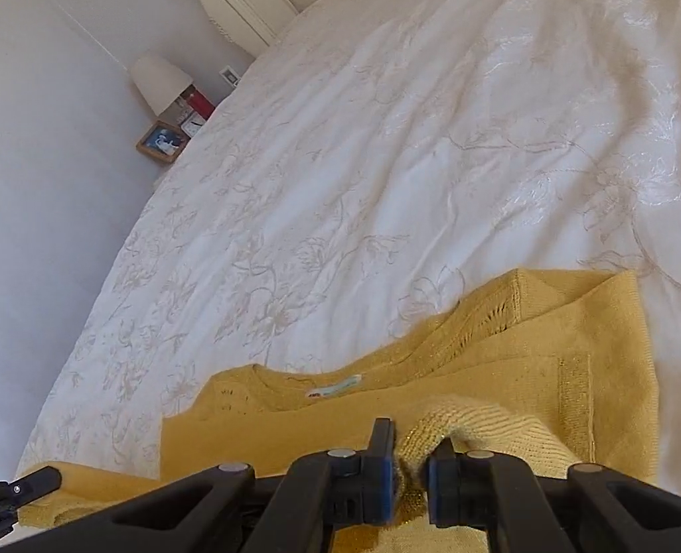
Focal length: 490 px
> Is the sweater @ (537,346) or the lamp @ (159,78) the nearer one?
A: the sweater B: the lamp
A
> between the spot at pixel (285,190) and the spot at pixel (578,274) which is further from camera
A: the spot at pixel (578,274) B: the spot at pixel (285,190)
B
> Distance of the sweater @ (537,346) relative to the lamp @ (159,78)?
A: 2832 mm B: 1301 mm C: 1919 mm D: 882 mm
C
> Relative to the spot at pixel (289,380), how far back does the spot at pixel (169,431) sit?
A: 69 mm B: 34 mm
A
> If you measured straight from the spot at pixel (169,431) to the spot at pixel (289,380) with a ruler, what would you get?
A: 259 mm B: 167 mm
B
